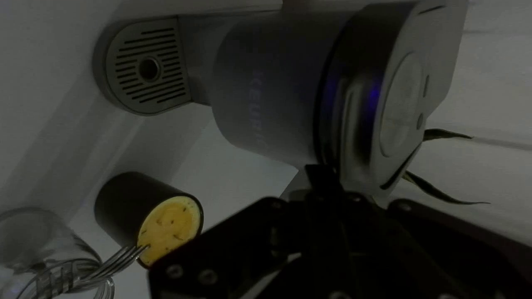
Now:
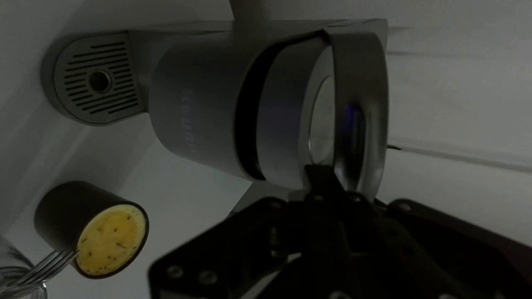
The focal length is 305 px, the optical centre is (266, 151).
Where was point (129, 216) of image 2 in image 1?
[184, 208]
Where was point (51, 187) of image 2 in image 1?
[108, 178]
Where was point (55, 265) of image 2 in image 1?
[124, 261]
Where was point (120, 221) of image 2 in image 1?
[176, 213]
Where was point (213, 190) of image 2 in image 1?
[259, 179]
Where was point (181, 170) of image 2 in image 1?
[228, 158]
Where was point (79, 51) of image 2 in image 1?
[130, 38]
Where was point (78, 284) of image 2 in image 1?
[136, 272]
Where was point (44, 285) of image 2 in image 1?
[112, 278]
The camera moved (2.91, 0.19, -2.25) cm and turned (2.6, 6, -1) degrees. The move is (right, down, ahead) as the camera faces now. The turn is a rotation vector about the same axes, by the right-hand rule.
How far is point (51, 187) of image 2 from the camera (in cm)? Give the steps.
Match in image 1: (108, 178)
Lens distortion: small
Without the rotation = (108, 178) rotated by (-2.6, -6, 1) degrees = (63, 191)
Shift in x = 63 - 51 = 12 px
Pixels from centre = 63 - 266 = -203 px
Depth = (focal length * move right - pixels from centre * move ahead) / shift = (305 * 2.91 - (-203) * (-2.25)) / 12 = (887.55 - 456.75) / 12 = 430.8 / 12 = 35.9 cm
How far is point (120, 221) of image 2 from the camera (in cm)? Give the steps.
Match in image 1: (176, 213)
Lens distortion: small
Without the rotation = (176, 213) rotated by (-2.6, -6, 1) degrees = (138, 228)
Shift in x = 138 - 120 = 18 px
Pixels from centre = 138 - 266 = -128 px
Depth = (focal length * move right - pixels from centre * move ahead) / shift = (305 * 2.91 - (-128) * (-2.25)) / 18 = (887.55 - 288) / 18 = 599.55 / 18 = 33.3 cm
